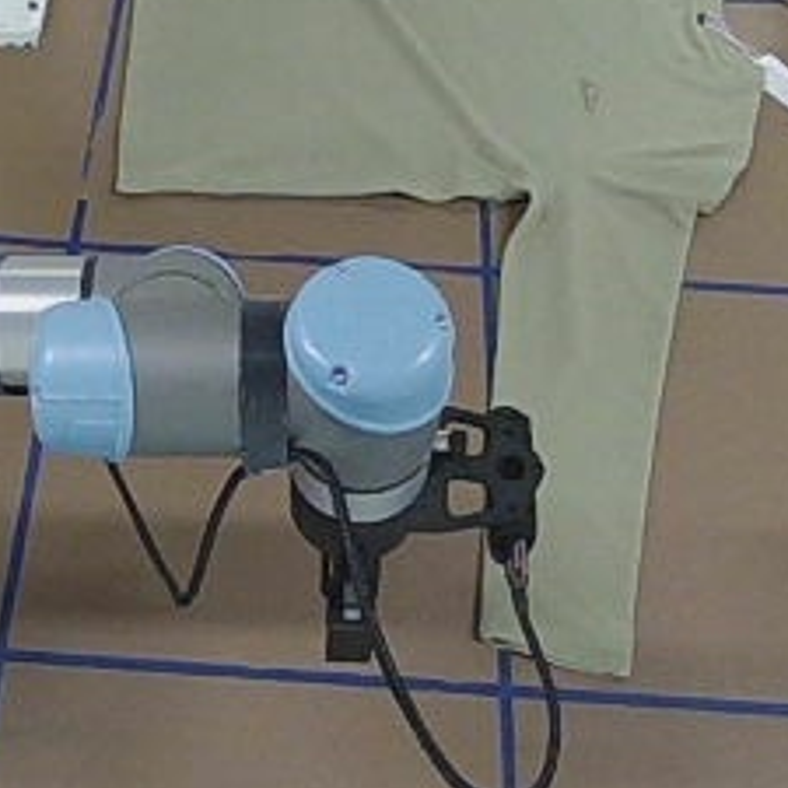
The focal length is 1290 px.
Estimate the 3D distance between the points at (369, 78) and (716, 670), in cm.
67.4
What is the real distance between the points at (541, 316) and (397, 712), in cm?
40.0
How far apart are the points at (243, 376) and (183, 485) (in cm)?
53.9
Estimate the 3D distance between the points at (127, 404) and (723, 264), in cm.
83.9
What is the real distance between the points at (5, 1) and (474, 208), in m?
0.565
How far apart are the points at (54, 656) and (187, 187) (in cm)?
48.2
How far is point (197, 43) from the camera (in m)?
1.401
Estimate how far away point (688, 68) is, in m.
1.386
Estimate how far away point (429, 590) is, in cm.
105.4
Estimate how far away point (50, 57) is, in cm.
140.1
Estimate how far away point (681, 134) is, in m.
1.326
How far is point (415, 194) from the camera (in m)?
1.287
